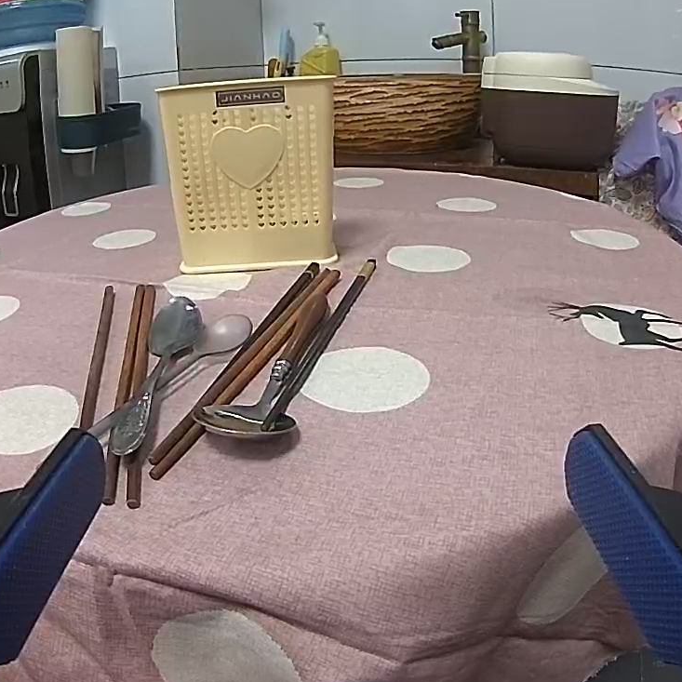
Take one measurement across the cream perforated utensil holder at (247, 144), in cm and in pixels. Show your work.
Actual span ~ 13.1 cm
Edge pixels: (170, 179), (332, 169)
Span in the image = sqrt((332 - 170)**2 + (179 - 169)**2) = 162 px
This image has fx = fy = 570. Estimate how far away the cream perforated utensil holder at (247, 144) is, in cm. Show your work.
Distance = focal length * actual span / span in the image = 570 * 13.1 / 162 = 46.1 cm
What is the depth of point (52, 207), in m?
0.992
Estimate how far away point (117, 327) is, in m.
0.373
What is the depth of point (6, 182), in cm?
98.2
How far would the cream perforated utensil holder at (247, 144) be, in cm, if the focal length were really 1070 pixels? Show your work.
Distance = focal length * actual span / span in the image = 1070 * 13.1 / 162 = 86.5 cm
